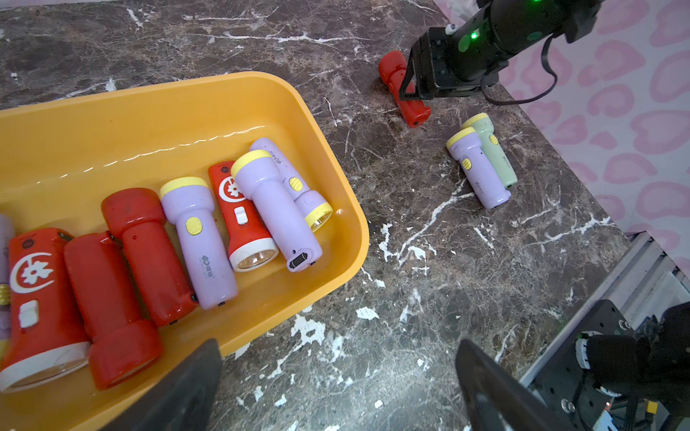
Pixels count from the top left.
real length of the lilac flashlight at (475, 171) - 11.8 cm
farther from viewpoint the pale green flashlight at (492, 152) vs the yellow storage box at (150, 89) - The pale green flashlight
